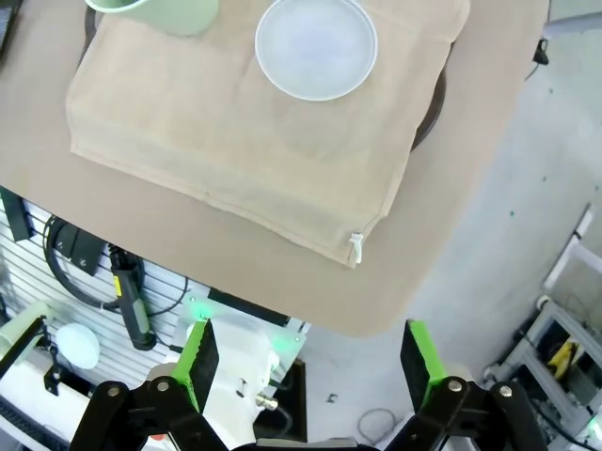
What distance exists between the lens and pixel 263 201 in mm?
390

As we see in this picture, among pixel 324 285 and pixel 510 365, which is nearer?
pixel 324 285

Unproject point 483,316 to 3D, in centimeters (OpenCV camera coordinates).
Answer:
(88.5, 41.3, 150.5)

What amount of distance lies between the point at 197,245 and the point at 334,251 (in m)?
0.17

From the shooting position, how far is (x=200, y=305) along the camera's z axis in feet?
2.00

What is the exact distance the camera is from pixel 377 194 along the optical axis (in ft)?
1.23

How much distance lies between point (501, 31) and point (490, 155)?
0.532ft

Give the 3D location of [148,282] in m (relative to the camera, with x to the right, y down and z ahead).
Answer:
(-0.298, 0.093, 0.596)

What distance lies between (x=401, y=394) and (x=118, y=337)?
62.28 inches

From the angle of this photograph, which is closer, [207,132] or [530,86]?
[207,132]

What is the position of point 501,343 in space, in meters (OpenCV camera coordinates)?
(1.062, 0.598, 1.574)

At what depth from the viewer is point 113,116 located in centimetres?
33.9

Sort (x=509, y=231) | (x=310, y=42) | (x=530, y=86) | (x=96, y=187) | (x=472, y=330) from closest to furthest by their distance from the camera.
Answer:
(x=310, y=42) → (x=96, y=187) → (x=530, y=86) → (x=509, y=231) → (x=472, y=330)

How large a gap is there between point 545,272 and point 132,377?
1788mm

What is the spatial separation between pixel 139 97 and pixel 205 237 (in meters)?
0.19

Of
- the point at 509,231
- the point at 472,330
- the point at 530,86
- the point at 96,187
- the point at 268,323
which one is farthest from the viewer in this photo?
the point at 472,330

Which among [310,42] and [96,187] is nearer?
[310,42]

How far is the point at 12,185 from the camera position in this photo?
378mm

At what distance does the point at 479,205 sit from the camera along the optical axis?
1315 millimetres

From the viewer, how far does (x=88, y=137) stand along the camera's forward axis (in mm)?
359

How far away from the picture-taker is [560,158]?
4.044ft

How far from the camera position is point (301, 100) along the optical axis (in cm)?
34.6

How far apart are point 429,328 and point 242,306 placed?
1.20 meters
